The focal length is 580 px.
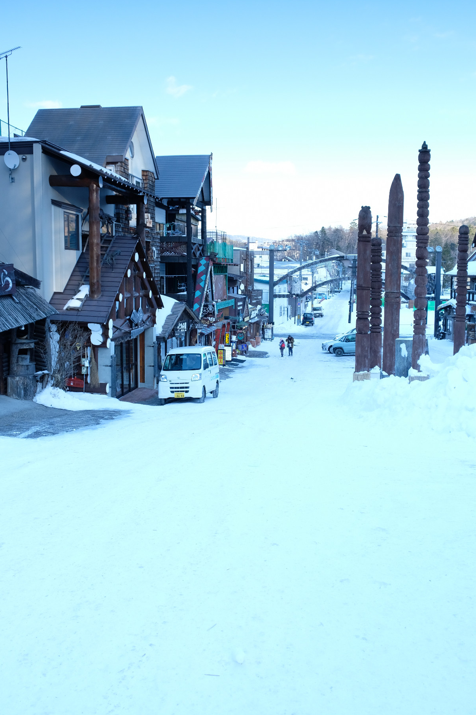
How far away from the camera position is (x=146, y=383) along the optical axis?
2618 centimetres

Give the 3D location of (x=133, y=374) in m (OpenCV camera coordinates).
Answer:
(-4.39, 0.71, 24.61)

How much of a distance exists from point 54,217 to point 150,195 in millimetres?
8434

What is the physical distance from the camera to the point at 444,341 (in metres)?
50.9

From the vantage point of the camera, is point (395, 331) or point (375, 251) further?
point (375, 251)

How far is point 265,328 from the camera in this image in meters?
60.9

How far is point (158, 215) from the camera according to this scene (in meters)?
34.7

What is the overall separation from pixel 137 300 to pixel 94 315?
4654mm

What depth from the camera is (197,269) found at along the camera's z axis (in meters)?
34.5

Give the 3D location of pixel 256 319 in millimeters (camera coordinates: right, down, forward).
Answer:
(1691, -3493, 53650)

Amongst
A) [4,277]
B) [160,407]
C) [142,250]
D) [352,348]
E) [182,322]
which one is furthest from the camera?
[352,348]

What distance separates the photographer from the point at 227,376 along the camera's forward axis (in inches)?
1279

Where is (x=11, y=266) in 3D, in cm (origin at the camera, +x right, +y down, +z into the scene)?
(-601, -242, 1556)

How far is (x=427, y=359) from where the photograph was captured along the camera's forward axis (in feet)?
47.8

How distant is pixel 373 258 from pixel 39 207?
1199cm

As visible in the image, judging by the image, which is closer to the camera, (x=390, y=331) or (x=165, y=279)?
(x=390, y=331)

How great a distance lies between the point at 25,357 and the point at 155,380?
1062 centimetres

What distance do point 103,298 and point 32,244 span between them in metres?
2.88

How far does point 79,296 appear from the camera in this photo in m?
19.8

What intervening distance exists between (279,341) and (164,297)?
1097 inches

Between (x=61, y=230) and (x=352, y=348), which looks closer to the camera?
(x=61, y=230)

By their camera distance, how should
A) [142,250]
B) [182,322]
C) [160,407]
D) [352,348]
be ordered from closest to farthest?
[160,407] < [142,250] < [182,322] < [352,348]

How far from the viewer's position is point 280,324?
244 feet
